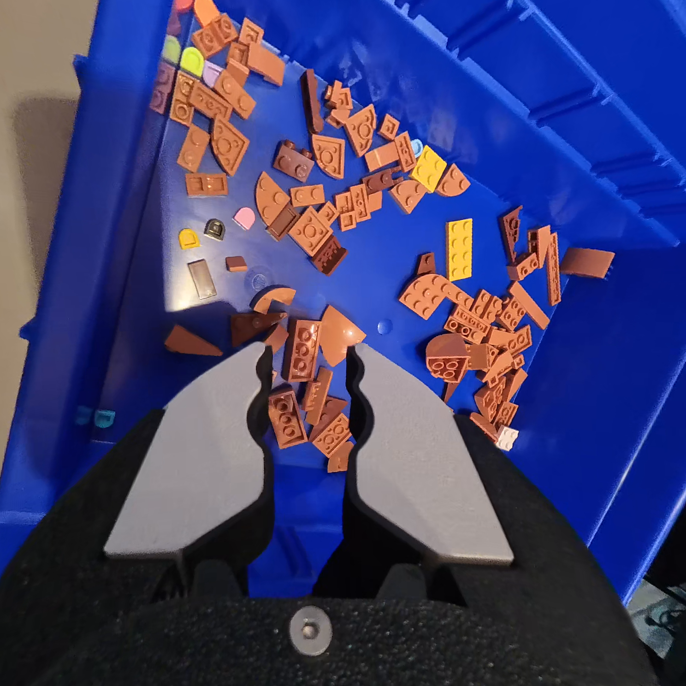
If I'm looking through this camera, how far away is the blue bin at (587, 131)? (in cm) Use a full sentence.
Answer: The distance between the lens and the blue bin at (587, 131) is 16.6 cm.
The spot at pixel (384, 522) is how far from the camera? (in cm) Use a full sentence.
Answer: From the lens, the spot at pixel (384, 522) is about 6.7 cm away.
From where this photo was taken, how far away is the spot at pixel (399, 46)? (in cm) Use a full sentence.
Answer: The depth at the spot at pixel (399, 46) is 14.4 cm.
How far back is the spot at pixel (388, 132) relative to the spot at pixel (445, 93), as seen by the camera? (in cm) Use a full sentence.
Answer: The distance from the camera to the spot at pixel (388, 132) minus the distance to the spot at pixel (445, 93) comes out to 2.7 cm.
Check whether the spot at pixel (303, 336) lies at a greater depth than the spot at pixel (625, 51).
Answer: yes
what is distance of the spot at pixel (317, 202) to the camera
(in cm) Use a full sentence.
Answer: The distance from the camera to the spot at pixel (317, 202) is 18.0 cm.
